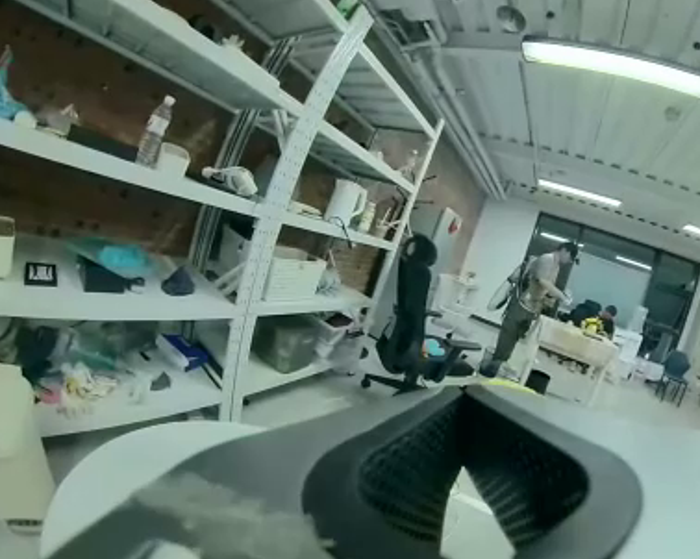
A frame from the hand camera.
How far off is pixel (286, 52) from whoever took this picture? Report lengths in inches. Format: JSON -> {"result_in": 53.1}
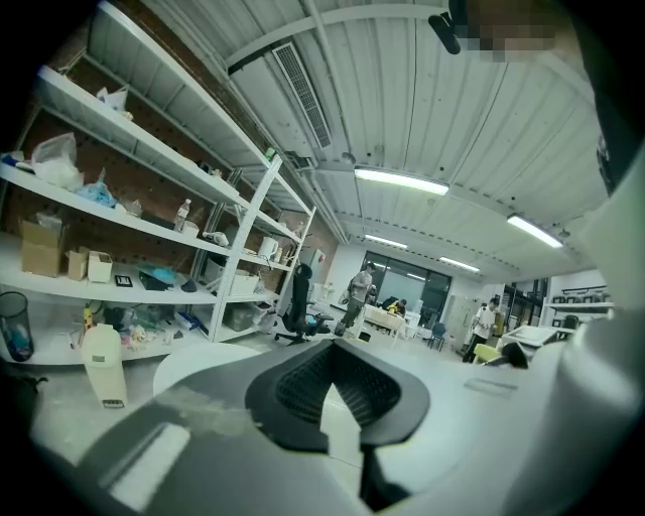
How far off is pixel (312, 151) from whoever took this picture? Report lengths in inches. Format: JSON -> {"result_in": 69.3}
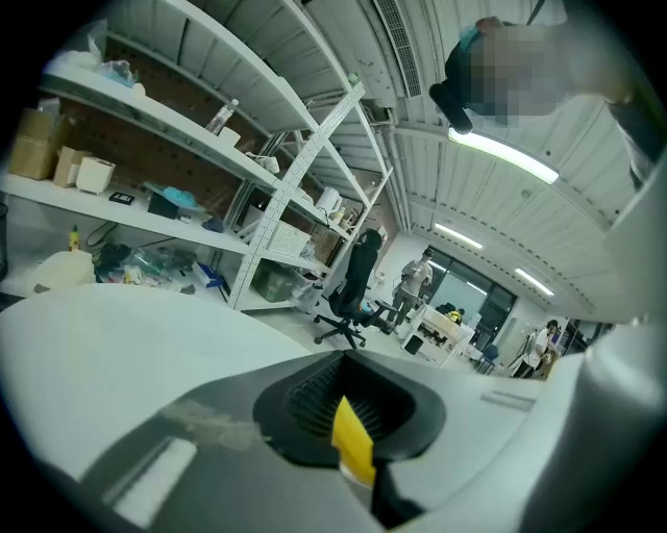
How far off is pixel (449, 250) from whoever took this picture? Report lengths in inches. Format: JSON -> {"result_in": 165.2}
